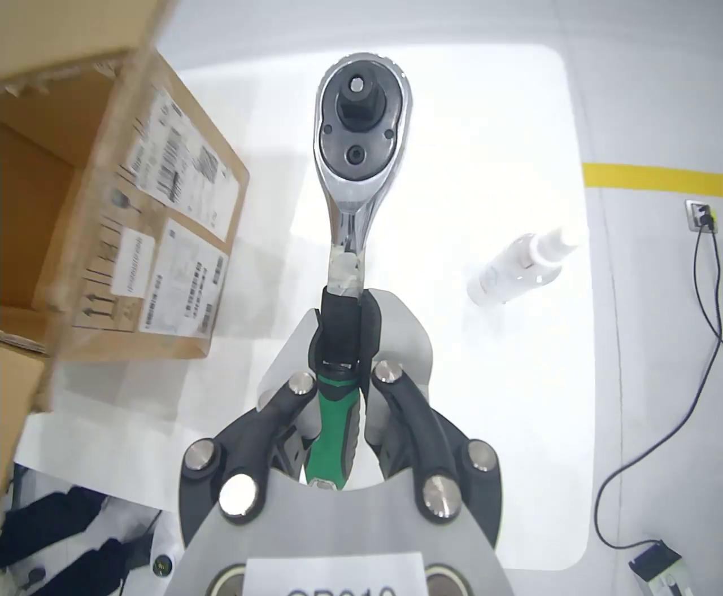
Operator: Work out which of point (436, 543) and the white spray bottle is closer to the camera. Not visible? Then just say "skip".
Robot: point (436, 543)
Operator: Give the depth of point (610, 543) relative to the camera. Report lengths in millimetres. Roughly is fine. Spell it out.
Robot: seven hundred two millimetres
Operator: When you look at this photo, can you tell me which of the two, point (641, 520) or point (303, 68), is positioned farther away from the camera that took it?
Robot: point (641, 520)
